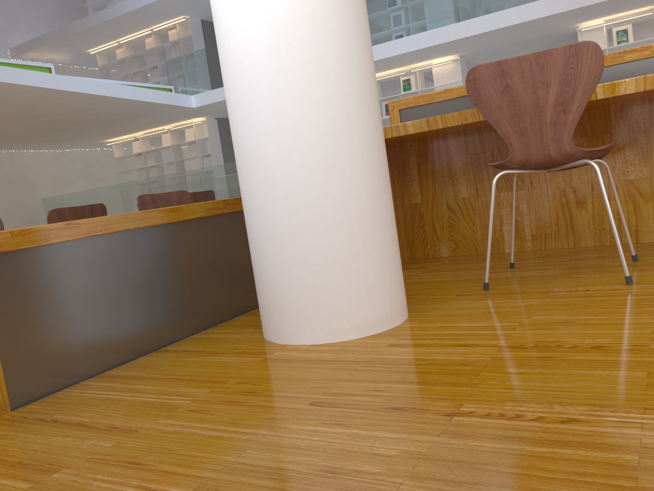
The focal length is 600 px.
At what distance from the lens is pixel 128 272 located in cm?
171

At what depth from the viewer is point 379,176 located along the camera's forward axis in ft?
5.29

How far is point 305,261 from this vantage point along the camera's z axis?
1.55 metres

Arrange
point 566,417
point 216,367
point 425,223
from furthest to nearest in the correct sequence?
point 425,223 → point 216,367 → point 566,417

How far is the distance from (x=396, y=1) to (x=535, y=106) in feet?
25.3

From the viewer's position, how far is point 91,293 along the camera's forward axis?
1594 millimetres

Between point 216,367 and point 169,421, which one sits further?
point 216,367

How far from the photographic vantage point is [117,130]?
481 inches

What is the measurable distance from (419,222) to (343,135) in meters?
1.38

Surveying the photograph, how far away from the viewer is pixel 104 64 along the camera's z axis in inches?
525

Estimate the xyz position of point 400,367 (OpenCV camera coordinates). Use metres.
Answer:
(0.16, 0.26, 1.28)

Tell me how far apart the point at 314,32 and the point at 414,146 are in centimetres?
137

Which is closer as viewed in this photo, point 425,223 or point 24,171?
point 425,223

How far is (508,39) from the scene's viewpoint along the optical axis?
8.90m

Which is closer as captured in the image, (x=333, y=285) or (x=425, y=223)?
(x=333, y=285)

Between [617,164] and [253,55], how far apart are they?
1.61 m

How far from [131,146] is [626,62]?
1450 centimetres

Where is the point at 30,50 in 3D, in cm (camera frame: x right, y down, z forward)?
(-631, -414, 1274)

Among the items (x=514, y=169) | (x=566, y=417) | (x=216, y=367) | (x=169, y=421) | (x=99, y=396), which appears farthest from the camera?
(x=514, y=169)

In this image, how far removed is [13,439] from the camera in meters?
1.18

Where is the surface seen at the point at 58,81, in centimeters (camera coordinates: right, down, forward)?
(-389, -238, 868)

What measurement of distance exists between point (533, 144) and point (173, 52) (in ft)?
39.0

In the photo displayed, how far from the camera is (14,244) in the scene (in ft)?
4.63
